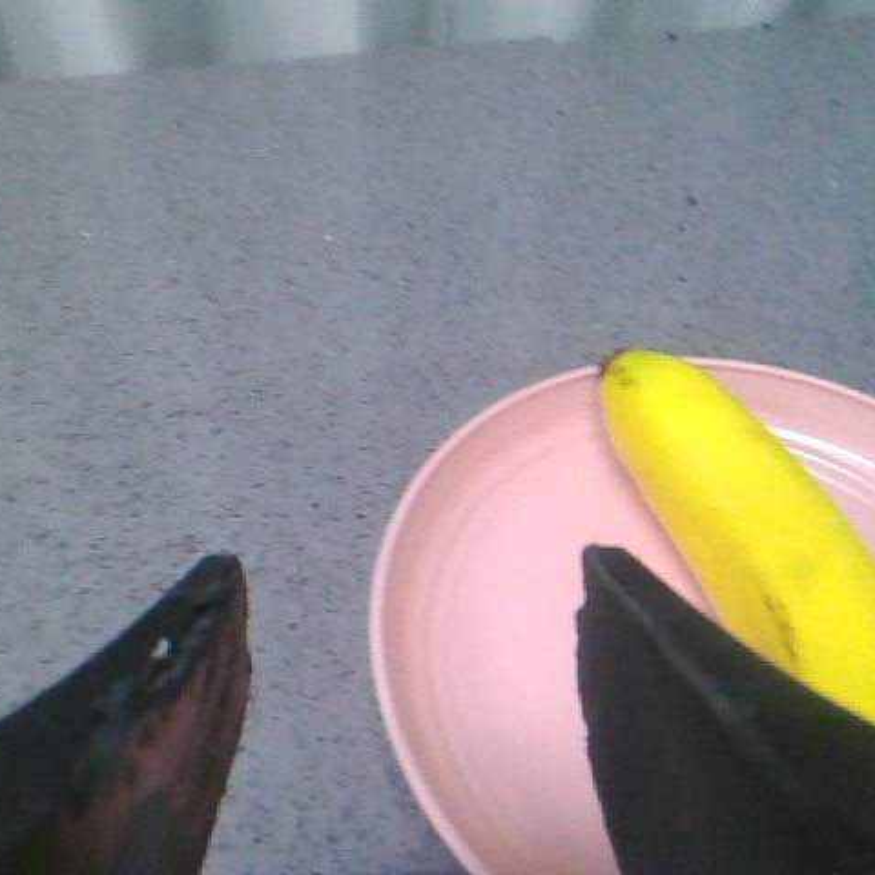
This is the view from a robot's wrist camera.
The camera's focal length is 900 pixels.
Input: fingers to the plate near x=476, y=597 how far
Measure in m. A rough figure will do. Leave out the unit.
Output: 0.16
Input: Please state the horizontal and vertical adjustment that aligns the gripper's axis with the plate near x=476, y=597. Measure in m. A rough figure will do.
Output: 0.02 right, then 0.08 down
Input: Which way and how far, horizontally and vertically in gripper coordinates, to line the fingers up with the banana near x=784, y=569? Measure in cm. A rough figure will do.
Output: 10 right, then 5 down
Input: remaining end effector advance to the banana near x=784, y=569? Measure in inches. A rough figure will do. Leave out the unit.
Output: 4
